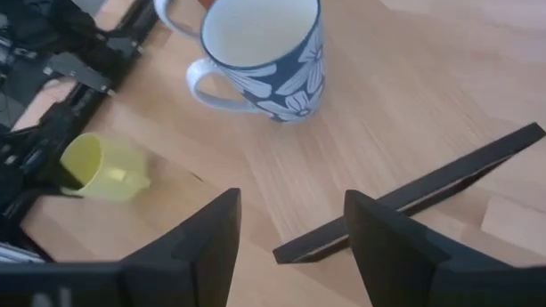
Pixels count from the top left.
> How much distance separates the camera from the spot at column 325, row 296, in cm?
I'd estimate 35.1 cm.
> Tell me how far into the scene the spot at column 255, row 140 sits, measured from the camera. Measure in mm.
I'd estimate 284 mm.
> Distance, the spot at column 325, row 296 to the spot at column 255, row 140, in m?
My estimate is 0.215 m.
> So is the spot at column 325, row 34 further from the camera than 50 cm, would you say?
no
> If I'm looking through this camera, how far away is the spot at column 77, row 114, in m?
Looks like 0.561 m.
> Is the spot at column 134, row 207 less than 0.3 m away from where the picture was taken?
no
